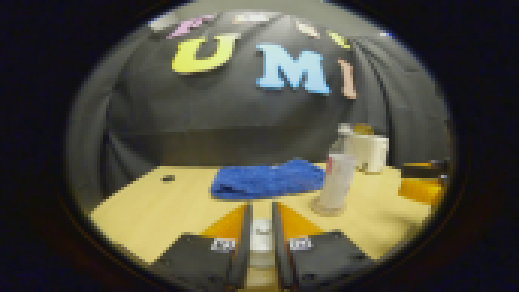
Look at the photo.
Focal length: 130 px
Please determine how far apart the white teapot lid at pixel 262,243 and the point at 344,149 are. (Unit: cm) 21.6 cm
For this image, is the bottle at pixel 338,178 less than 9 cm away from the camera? nope
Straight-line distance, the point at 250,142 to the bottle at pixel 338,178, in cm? 40.8 cm
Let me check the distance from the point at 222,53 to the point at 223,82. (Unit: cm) 18.9 cm
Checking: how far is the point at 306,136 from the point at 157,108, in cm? 71.9 cm
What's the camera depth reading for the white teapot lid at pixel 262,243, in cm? 7.1 cm
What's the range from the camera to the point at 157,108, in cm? 43.2 cm
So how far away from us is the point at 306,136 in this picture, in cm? 58.7 cm
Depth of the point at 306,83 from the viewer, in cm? 51.9 cm
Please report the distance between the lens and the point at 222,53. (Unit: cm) 43.0 cm
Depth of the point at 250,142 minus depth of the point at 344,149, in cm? 35.4 cm
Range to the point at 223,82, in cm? 47.7 cm
